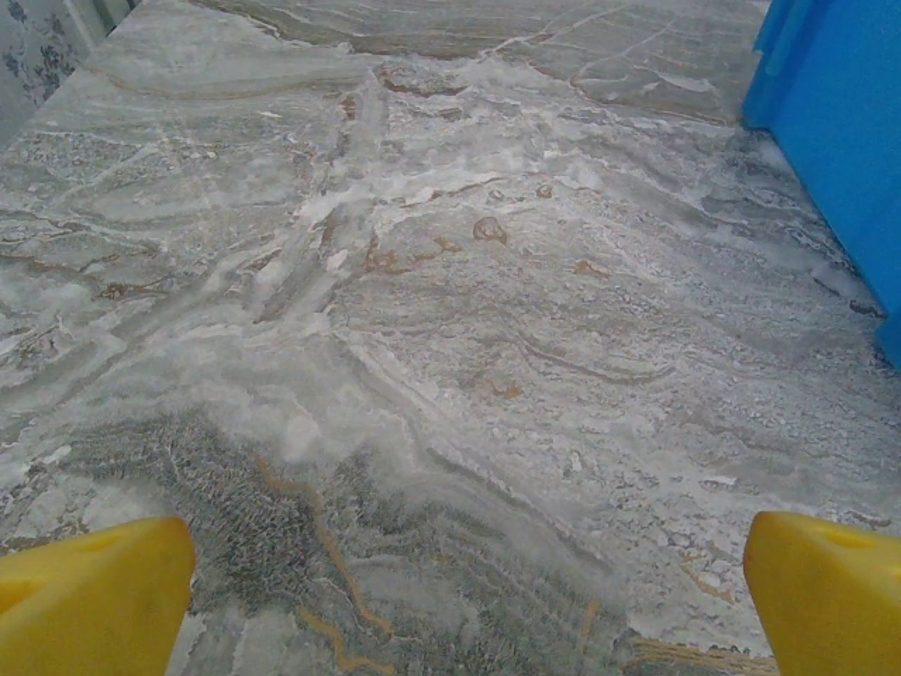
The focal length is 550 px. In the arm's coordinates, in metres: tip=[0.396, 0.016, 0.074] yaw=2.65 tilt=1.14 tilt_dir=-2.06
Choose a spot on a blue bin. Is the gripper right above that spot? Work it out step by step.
Blue bin: at (824, 92)
Spot straight below the gripper: (465, 624)
Gap right in the picture ≈ 0.143 m
Gap up in the picture ≈ 0.183 m
Picture right, in the arm's axes = (cos(yaw), sin(yaw)) = (cos(2.65), sin(2.65)) = (-0.882, 0.472)
Picture up, in the arm's axes = (-sin(yaw), cos(yaw)) = (-0.472, -0.882)
Move = gap right × picture right + gap up × picture up = 0.143 × (-0.882, 0.472) + 0.183 × (-0.472, -0.882) = (-0.213, -0.094) m
Target = tip + move = (0.396, 0.016) + (-0.213, -0.094) = (0.183, -0.078) m
Length of the move = √((-0.213)² + (-0.094)²) = 0.233 m
Lined up (within 0.02 m)? 0.233 ≥ 0.02, so no
